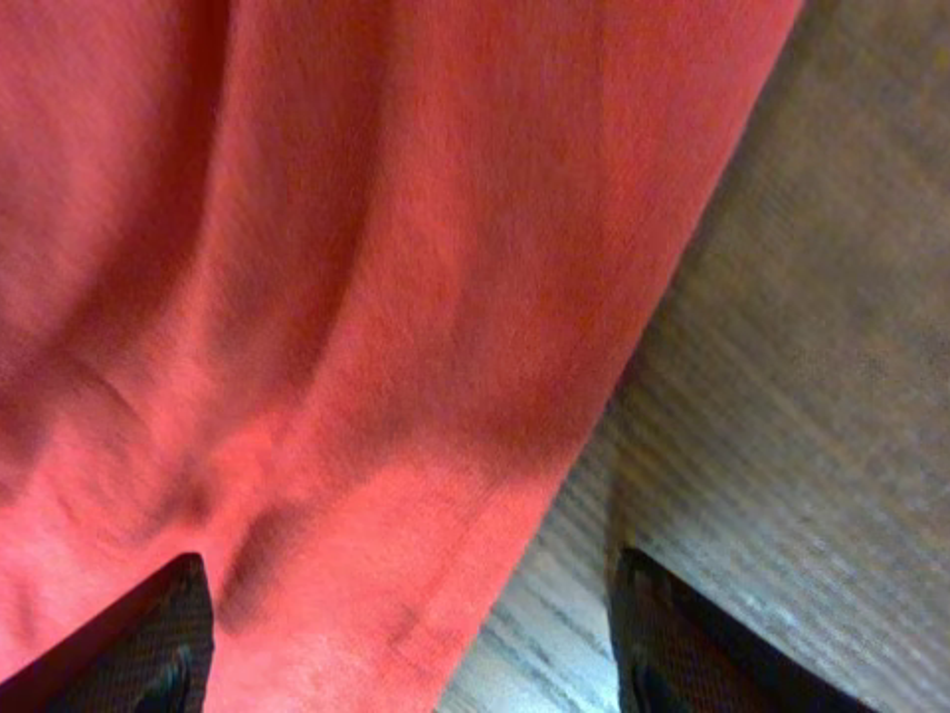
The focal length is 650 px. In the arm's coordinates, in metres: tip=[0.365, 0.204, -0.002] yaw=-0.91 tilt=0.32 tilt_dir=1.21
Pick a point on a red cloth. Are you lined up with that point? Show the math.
Red cloth: pixel (226, 260)
Where the gripper would land: (416, 563)
Offset right in the image: about -0.026 m
Offset up in the image: about 0.047 m
Image right, in the arm's axes = (cos(yaw), sin(yaw)) = (cos(-0.91), sin(-0.91)) = (0.614, -0.790)
Image up, in the arm's axes = (-sin(yaw), cos(yaw)) = (0.790, 0.614)
Move = offset right * image right + offset up * image up = -0.026 * (0.614, -0.790) + 0.047 * (0.790, 0.614) = (0.021, 0.049) m
Target = tip + move = (0.365, 0.204) + (0.021, 0.049) = (0.386, 0.253) m
Length of the move = sqrt(0.021^2 + 0.049^2) = 0.053 m
Lined up (within 0.02 m)? 0.053 >= 0.02, so no
